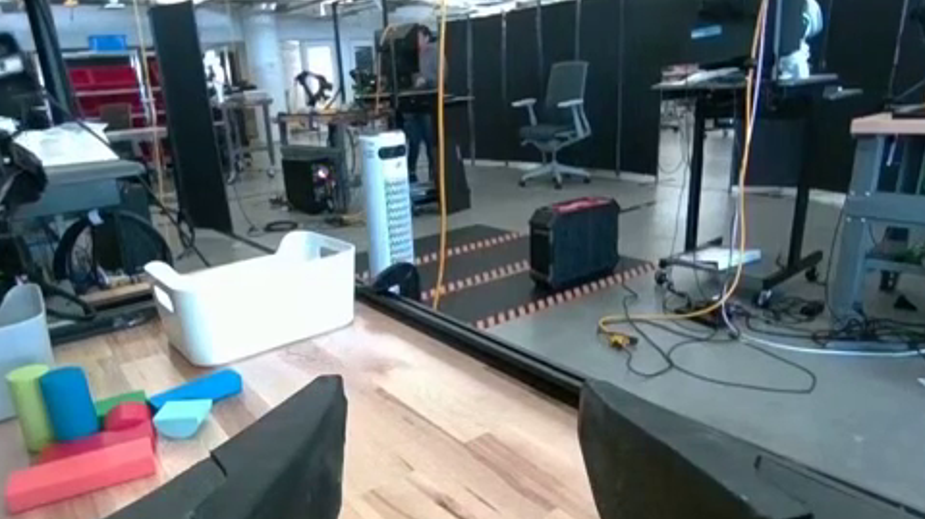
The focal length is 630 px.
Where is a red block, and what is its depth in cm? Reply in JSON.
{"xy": [56, 479], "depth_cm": 41.1}
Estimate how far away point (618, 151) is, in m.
5.06
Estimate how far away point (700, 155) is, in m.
3.20
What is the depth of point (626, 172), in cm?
506.2
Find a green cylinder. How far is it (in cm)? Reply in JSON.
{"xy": [22, 379], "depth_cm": 45.2}
